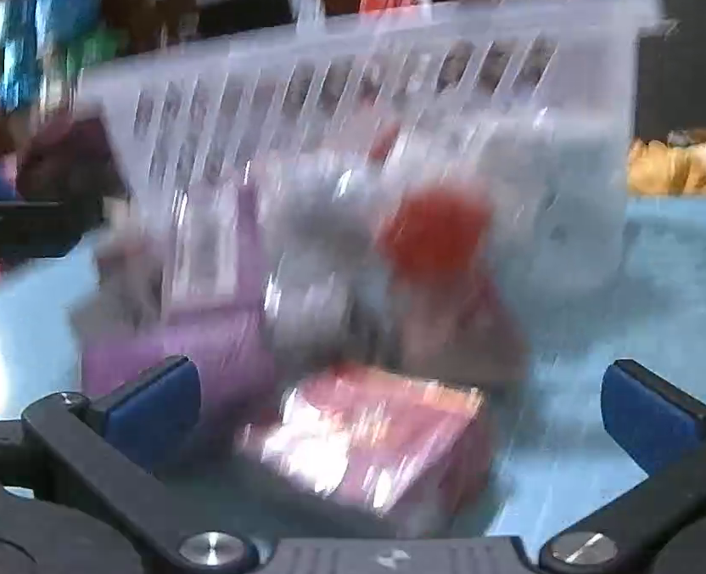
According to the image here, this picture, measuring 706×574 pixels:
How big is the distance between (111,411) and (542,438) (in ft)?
0.454

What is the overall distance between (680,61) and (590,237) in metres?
2.574

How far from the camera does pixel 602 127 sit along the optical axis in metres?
0.232

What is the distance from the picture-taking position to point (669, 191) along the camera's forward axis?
0.989 meters

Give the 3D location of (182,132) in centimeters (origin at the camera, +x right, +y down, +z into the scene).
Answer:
(-8.0, -7.0, 28.0)

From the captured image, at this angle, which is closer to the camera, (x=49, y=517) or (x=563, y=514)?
(x=49, y=517)

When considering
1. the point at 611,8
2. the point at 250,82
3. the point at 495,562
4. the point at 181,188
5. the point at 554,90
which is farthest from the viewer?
the point at 181,188

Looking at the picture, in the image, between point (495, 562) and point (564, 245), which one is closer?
point (495, 562)

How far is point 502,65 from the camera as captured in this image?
0.734ft

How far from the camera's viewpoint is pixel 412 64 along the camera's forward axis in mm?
232

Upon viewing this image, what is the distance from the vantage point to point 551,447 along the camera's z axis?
0.612ft

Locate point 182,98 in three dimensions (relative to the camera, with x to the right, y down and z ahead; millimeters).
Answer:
(-78, -83, 269)

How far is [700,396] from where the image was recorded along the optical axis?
188 millimetres

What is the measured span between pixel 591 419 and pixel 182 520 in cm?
16.1

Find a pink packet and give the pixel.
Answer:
(368, 446)

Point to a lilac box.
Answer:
(226, 355)

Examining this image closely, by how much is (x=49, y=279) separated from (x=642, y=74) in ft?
8.533

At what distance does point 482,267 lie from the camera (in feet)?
0.699

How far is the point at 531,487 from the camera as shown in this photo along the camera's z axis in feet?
0.565
